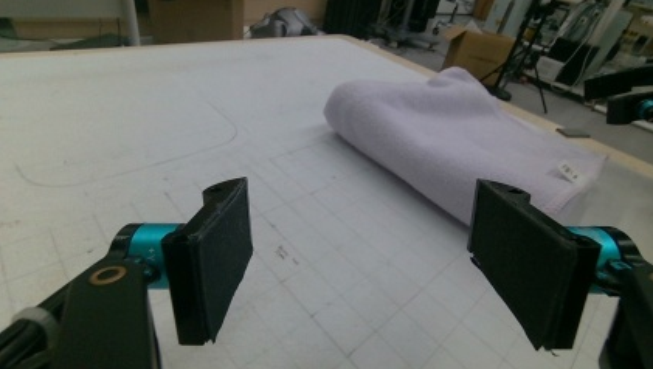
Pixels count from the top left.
The point at (545,62) and the point at (407,47): which is further from the camera? the point at (407,47)
The point at (154,255) vs the point at (565,62): is the first one farther from the camera? nope
Roughly how far is the point at (407,47) from the point at (154,255) in the actual scene? 361 cm
distance camera the point at (562,50) 277 cm
Order the point at (166,53) and the point at (6,253) by distance to the camera: which is closest? the point at (6,253)
Judging from the image, how far is the point at (6,253) from the point at (545,62)? 337 cm
